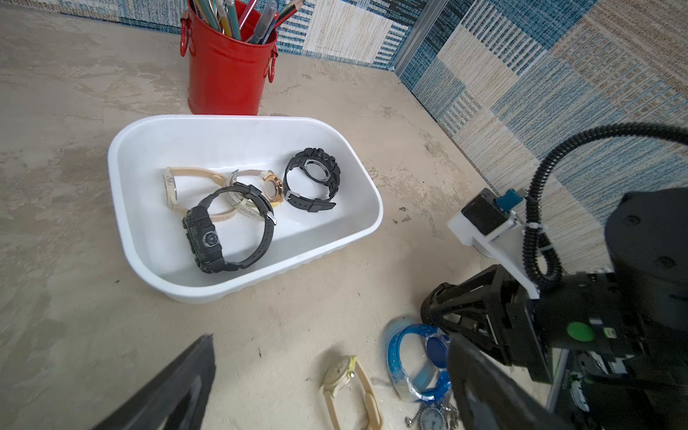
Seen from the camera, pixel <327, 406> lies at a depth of 0.200 metres.
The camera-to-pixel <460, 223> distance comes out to 0.242 metres.
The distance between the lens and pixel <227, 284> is 0.162 metres.
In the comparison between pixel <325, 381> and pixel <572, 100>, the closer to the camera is pixel <325, 381>.
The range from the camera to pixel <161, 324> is 0.189 metres.
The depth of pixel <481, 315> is 0.242 metres.
